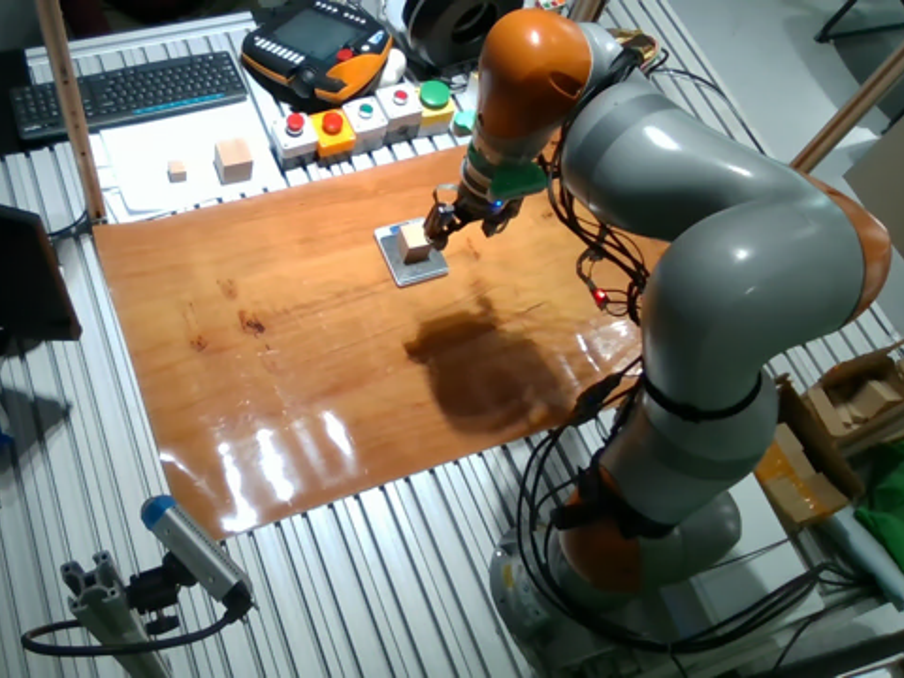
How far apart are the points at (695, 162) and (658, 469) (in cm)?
31.0
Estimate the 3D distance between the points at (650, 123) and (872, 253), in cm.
23.0
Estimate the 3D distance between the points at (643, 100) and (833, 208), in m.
0.21
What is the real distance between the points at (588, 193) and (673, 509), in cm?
34.0
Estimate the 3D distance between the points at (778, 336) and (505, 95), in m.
0.43
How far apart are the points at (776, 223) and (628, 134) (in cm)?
17.7
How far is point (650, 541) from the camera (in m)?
0.92
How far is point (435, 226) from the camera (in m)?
1.25
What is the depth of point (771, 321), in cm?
70.3
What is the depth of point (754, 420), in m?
0.81
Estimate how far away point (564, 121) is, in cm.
102.0
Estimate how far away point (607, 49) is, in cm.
99.8
